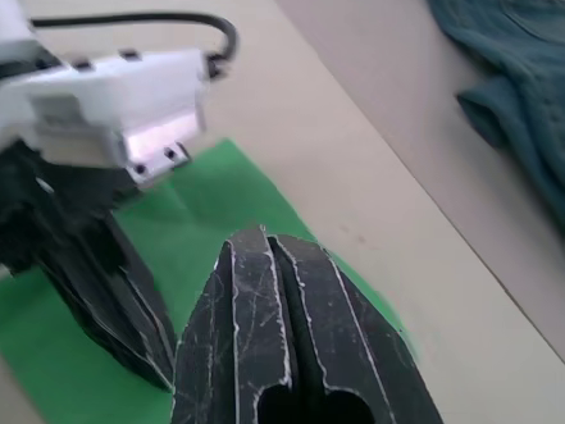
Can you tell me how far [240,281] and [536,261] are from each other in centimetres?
28.2

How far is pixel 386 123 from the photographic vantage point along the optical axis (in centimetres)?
32.8

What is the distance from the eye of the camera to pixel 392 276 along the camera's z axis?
26.9cm

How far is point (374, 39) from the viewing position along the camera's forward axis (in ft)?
1.229

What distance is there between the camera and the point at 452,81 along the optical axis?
37.9 cm

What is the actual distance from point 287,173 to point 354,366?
0.220 meters

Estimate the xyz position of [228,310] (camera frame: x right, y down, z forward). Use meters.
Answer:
(-0.007, 0.013, 0.069)

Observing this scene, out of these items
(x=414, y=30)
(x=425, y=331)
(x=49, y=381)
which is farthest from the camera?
(x=414, y=30)

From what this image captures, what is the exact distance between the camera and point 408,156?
319 millimetres

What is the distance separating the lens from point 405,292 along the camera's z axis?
0.875ft

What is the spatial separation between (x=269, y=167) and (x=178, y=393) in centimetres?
22.0

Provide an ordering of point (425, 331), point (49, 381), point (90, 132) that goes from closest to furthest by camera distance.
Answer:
point (90, 132) → point (49, 381) → point (425, 331)

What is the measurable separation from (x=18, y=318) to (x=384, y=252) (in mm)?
181

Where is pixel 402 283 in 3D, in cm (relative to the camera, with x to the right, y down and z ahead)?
(6.2, 3.7, 26.9)

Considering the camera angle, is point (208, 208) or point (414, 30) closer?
point (208, 208)

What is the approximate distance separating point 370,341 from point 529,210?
29.9 centimetres

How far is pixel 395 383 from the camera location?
0.208 ft

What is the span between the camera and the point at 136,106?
0.140 meters

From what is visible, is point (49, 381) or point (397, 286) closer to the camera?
point (49, 381)

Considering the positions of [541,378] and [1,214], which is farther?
[541,378]

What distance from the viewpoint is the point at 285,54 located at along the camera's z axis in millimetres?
331

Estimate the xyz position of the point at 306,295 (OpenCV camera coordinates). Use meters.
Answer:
(0.003, 0.012, 0.072)
